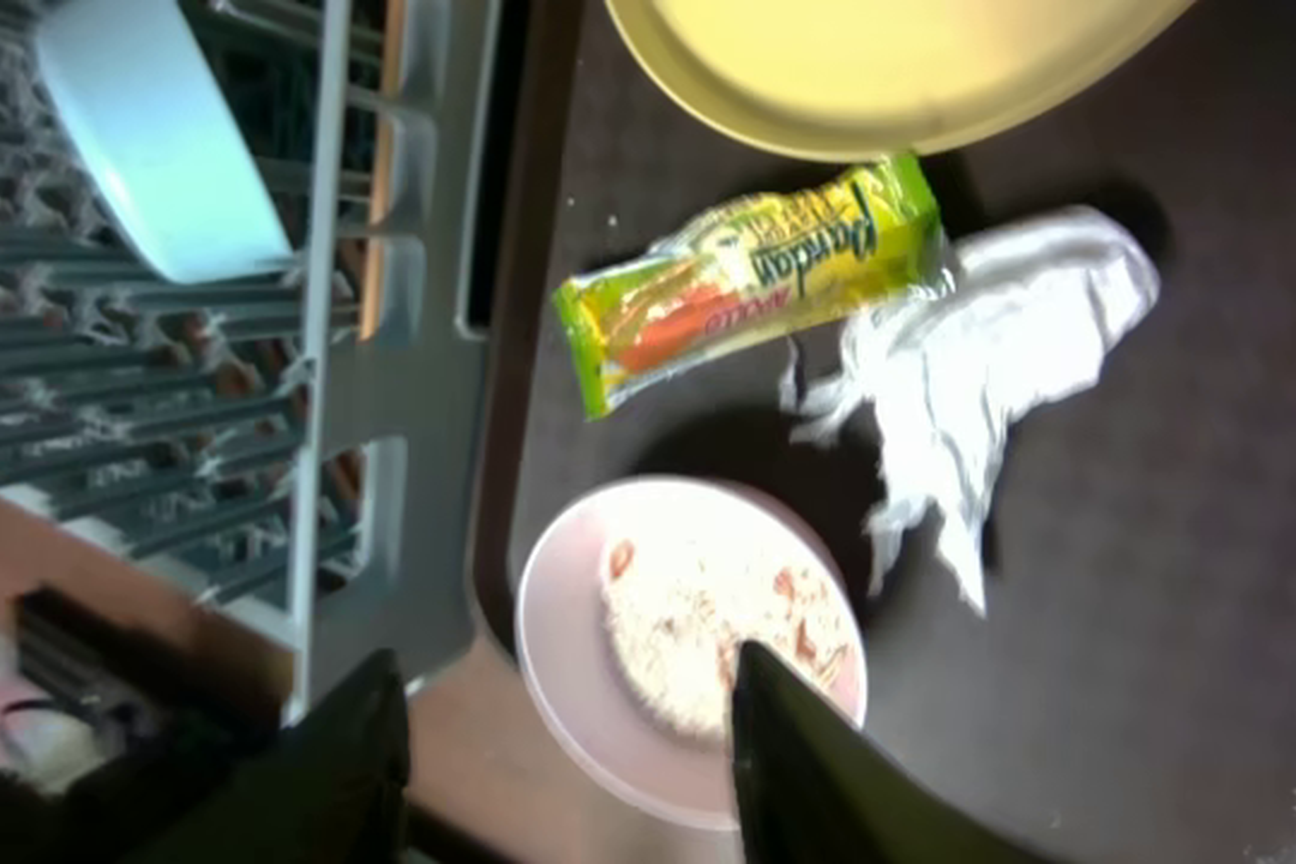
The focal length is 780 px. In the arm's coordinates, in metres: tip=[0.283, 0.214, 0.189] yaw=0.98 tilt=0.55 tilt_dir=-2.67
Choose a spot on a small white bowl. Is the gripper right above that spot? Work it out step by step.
Small white bowl: at (142, 109)
Where the gripper would land: (831, 448)
Offset right in the image ≈ -0.197 m
Offset up in the image ≈ 0.109 m
Image right, in the arm's axes = (cos(yaw), sin(yaw)) = (cos(0.98), sin(0.98)) = (0.557, 0.830)
Image up, in the arm's axes = (-sin(yaw), cos(yaw)) = (-0.830, 0.557)
Move = offset right * image right + offset up * image up = -0.197 * (0.557, 0.830) + 0.109 * (-0.830, 0.557) = (-0.200, -0.103) m
Target = tip + move = (0.283, 0.214) + (-0.200, -0.103) = (0.083, 0.111) m
Distance to move = sqrt((-0.200)^2 + (-0.103)^2) = 0.225 m
Lined up (within 0.02 m)? 0.225 >= 0.02, so no
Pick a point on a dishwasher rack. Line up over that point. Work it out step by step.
Dishwasher rack: at (159, 409)
Where the gripper would land: (831, 448)
Offset right in the image ≈ -0.326 m
Offset up in the image ≈ -0.007 m, after correcting for the viewing angle (in raw pixels, the point is above the landing spot)
Image right, in the arm's axes = (cos(yaw), sin(yaw)) = (cos(0.98), sin(0.98)) = (0.557, 0.830)
Image up, in the arm's axes = (-sin(yaw), cos(yaw)) = (-0.830, 0.557)
Move = offset right * image right + offset up * image up = -0.326 * (0.557, 0.830) + (-0.007) * (-0.830, 0.557) = (-0.176, -0.274) m
Target = tip + move = (0.283, 0.214) + (-0.176, -0.274) = (0.107, -0.060) m
Distance to move = sqrt((-0.176)^2 + (-0.274)^2) = 0.326 m
Lined up before moving (within 0.02 m)? 0.326 >= 0.02, so no
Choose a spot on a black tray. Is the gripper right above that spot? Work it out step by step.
Black tray: at (1107, 716)
Where the gripper would land: (831, 448)
Offset right in the image ≈ 0.086 m
Offset up in the image ≈ -0.077 m
Image right, in the arm's axes = (cos(yaw), sin(yaw)) = (cos(0.98), sin(0.98)) = (0.557, 0.830)
Image up, in the arm's axes = (-sin(yaw), cos(yaw)) = (-0.830, 0.557)
Move = offset right * image right + offset up * image up = 0.086 * (0.557, 0.830) + (-0.077) * (-0.830, 0.557) = (0.112, 0.028) m
Target = tip + move = (0.283, 0.214) + (0.112, 0.028) = (0.395, 0.242) m
Distance to move = sqrt(0.112^2 + 0.028^2) = 0.115 m
Lined up (within 0.02 m)? 0.115 >= 0.02, so no
